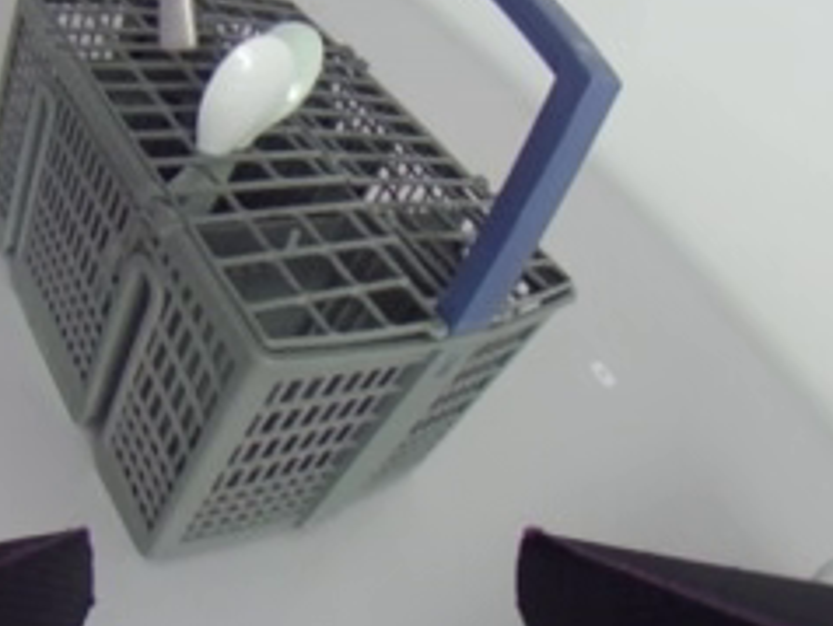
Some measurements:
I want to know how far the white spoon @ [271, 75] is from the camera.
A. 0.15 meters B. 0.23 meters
B. 0.23 meters
